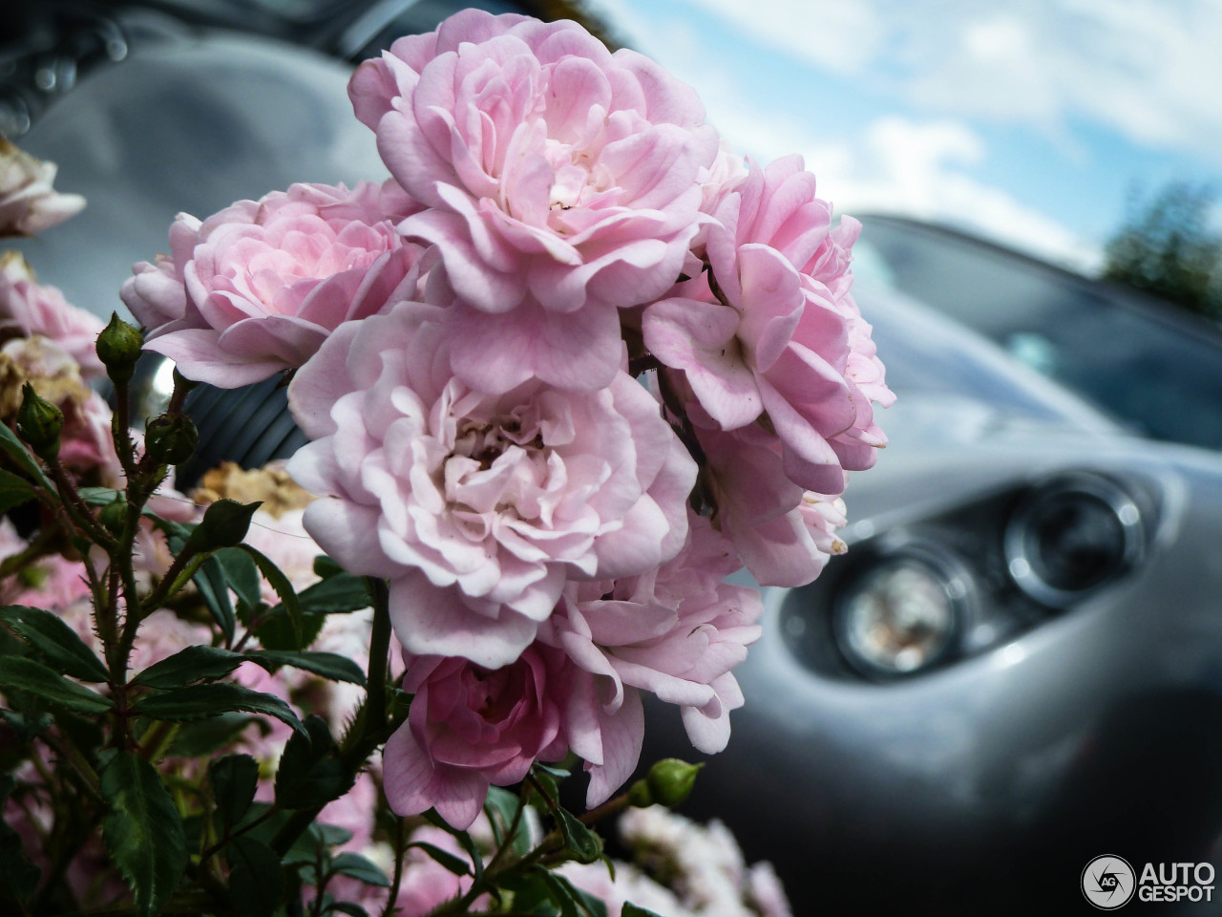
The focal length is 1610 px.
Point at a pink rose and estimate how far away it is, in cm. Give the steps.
Location: (478, 483)
Edge pixels: (298, 424), (676, 549)
Apparent span = √((676 - 298)² + (549 - 424)²) = 398 px
Actual span ≈ 5.2 cm
Distance = focal length × actual span / apparent span = 1610 × 5.2 / 398 = 21.0 cm
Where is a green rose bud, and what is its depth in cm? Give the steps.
Location: (39, 423)
Edge pixels: (26, 383), (51, 458)
Apparent span = √((51 - 26)² + (458 - 383)²) = 79 px
Actual span ≈ 1.1 cm
Distance = focal length × actual span / apparent span = 1610 × 1.1 / 79 = 22.4 cm
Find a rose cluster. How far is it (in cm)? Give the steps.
Location: (544, 389)
Edge pixels: (446, 22), (636, 762)
Apparent span = √((636 - 446)² + (762 - 22)²) = 764 px
Actual span ≈ 10.5 cm
Distance = focal length × actual span / apparent span = 1610 × 10.5 / 764 = 22.1 cm
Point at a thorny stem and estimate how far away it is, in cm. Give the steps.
Location: (365, 720)
Edge pixels: (282, 855), (384, 581)
Apparent span = √((384 - 282)² + (855 - 581)²) = 292 px
Actual span ≈ 4.5 cm
Distance = focal length × actual span / apparent span = 1610 × 4.5 / 292 = 24.8 cm
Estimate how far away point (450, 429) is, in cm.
21.1
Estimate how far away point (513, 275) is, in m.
0.213
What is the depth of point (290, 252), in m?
0.238
